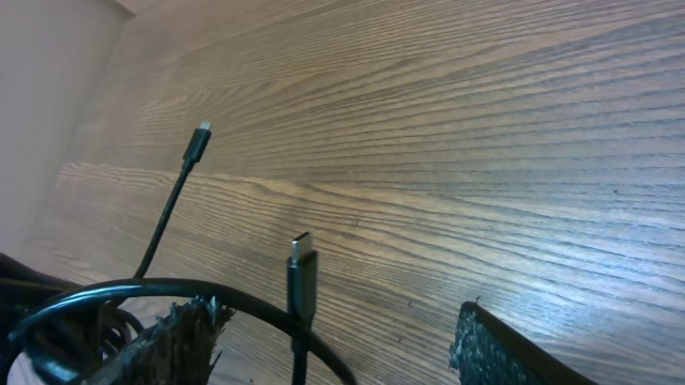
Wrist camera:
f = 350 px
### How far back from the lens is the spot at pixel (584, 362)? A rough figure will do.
17 centimetres

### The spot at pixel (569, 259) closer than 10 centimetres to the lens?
no

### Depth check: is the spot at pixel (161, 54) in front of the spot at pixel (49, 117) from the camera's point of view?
yes

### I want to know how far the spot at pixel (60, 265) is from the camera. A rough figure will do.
61 centimetres

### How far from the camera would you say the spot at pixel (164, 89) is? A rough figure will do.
58 centimetres

